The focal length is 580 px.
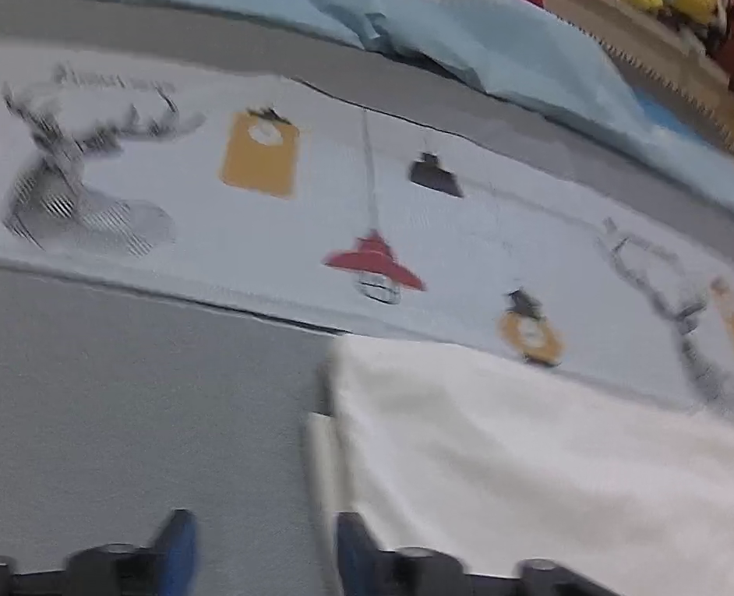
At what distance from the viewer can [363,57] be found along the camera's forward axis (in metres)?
0.710

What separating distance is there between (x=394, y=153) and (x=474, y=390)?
292mm

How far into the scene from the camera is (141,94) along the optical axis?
495mm

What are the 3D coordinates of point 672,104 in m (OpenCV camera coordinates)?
(0.762, -0.491, 1.232)

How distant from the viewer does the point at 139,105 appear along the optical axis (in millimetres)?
482

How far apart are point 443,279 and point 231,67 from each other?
0.330 m

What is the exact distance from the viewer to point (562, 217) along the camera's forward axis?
61.8 centimetres

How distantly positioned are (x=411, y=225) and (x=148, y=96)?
270mm

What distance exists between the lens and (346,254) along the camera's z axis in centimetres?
44.3

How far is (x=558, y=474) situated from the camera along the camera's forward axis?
32.9cm

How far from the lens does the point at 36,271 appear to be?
13.02 inches

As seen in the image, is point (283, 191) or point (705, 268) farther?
point (705, 268)

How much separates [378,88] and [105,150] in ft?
1.138

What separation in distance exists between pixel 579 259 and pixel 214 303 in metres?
0.385

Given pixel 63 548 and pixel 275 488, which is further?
pixel 275 488

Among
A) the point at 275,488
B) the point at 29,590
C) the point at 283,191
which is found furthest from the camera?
the point at 283,191

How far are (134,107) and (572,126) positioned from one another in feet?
2.007

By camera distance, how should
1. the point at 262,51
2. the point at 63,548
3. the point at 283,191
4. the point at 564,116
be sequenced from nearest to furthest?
the point at 63,548, the point at 283,191, the point at 262,51, the point at 564,116

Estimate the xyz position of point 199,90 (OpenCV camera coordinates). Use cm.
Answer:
(-15.6, -20.8, 52.9)

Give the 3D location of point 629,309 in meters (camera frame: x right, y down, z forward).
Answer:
(0.273, 0.004, 0.557)

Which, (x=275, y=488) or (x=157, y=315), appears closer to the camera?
(x=275, y=488)

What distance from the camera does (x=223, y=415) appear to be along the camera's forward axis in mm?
317

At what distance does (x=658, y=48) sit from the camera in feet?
4.334
